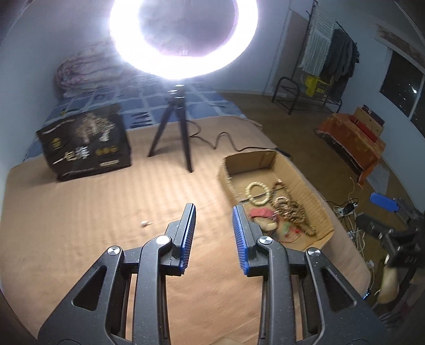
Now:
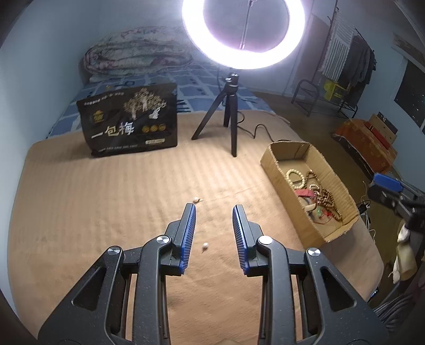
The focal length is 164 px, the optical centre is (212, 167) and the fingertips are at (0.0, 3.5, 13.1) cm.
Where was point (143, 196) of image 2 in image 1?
[98, 220]
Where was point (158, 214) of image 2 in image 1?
[110, 237]
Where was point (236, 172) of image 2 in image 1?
[189, 190]
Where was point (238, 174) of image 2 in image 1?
[191, 193]
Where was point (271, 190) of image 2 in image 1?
[227, 208]
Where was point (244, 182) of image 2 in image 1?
[196, 202]
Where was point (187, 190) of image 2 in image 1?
[137, 213]
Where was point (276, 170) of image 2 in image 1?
[227, 188]
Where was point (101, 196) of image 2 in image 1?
[65, 220]
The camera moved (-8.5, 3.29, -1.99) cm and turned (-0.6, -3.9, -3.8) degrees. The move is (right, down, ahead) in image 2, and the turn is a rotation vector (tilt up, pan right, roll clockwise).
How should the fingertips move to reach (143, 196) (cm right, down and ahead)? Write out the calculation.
Same point in image 1: (98, 220)
Lens distortion: too large to triangulate
Depth by eye ≈ 29.4 cm
Right of the camera ≈ -13.5 cm
Down from the camera ≈ 5.7 cm
From the fingertips = (right, down, depth) − fingertips = (-13.5, 5.7, 29.4) − (0.0, 3.5, 13.1) = (-13.5, 2.2, 16.3) cm
Between the fingers? no
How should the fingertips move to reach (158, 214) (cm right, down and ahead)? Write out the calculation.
Same point in image 1: (110, 237)
Lens distortion: too large to triangulate
Depth by eye ≈ 27.6 cm
Right of the camera ≈ -9.8 cm
Down from the camera ≈ 8.5 cm
From the fingertips = (right, down, depth) − fingertips = (-9.8, 8.5, 27.6) − (0.0, 3.5, 13.1) = (-9.8, 5.0, 14.5) cm
Between the fingers? no
